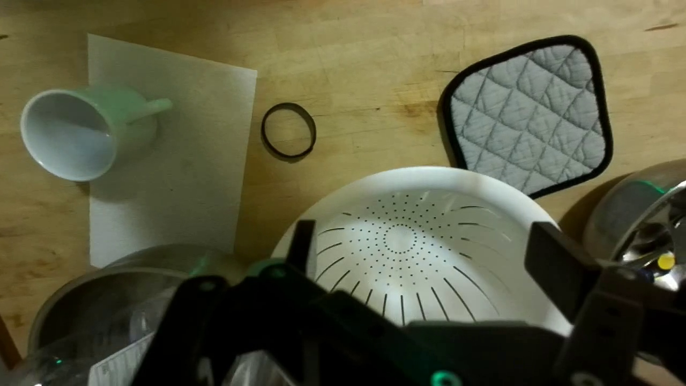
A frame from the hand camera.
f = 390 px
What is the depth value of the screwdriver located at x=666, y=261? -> Depth: 42.8 centimetres.
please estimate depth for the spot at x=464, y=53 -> About 40.1 centimetres.
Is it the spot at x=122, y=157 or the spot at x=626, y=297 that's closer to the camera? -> The spot at x=626, y=297 is nearer the lens.
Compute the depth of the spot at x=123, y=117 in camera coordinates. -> That's 34.6 centimetres.
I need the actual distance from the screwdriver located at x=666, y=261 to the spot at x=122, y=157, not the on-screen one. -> Best guess: 56.6 centimetres.
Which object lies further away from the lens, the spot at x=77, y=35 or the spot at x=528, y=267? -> My answer is the spot at x=77, y=35.
